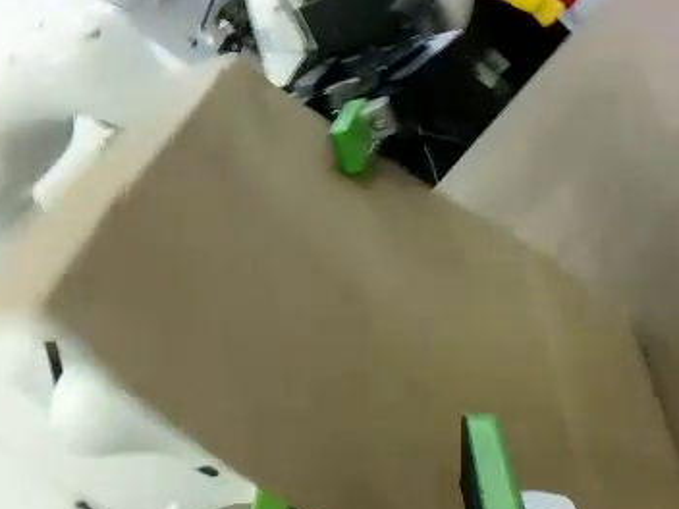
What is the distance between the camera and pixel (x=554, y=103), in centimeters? 68.5
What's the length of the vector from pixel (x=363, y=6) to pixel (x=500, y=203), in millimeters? 325
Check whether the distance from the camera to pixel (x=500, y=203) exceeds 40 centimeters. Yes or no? yes
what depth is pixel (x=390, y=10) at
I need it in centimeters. 38.4
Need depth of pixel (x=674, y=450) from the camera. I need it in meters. 0.301
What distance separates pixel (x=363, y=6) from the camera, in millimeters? 384
